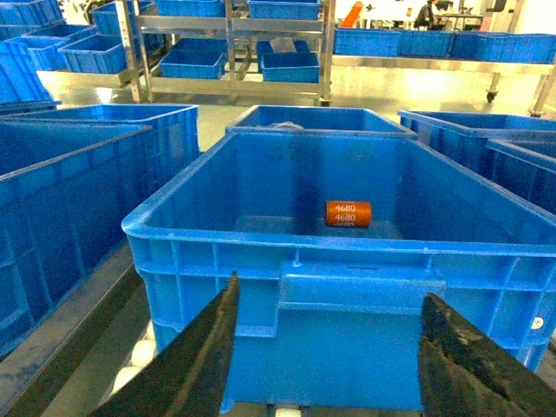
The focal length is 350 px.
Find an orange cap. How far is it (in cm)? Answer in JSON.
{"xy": [348, 213], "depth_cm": 59.4}
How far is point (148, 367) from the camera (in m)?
0.069
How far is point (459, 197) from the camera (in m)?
0.392
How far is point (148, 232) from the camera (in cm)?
21.8
